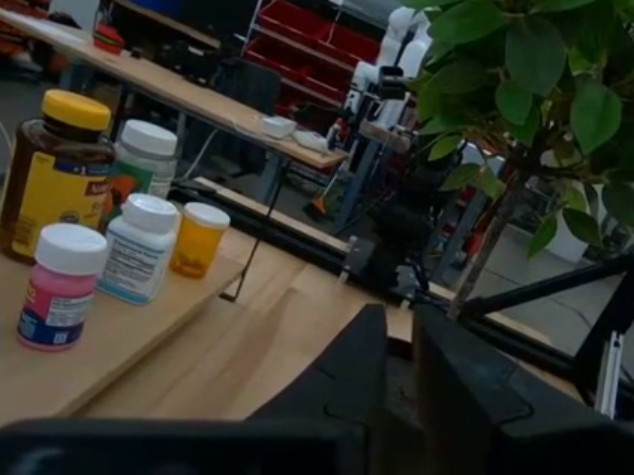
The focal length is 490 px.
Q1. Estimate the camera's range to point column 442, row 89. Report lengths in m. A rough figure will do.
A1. roughly 0.33m

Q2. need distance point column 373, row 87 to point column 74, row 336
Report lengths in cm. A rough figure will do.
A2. roughly 233cm

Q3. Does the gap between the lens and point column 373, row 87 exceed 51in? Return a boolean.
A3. true

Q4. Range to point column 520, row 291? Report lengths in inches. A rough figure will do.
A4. roughly 30in

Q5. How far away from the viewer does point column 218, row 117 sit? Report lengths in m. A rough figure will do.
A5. roughly 2.26m

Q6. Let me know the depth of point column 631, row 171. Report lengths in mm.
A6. roughly 281mm

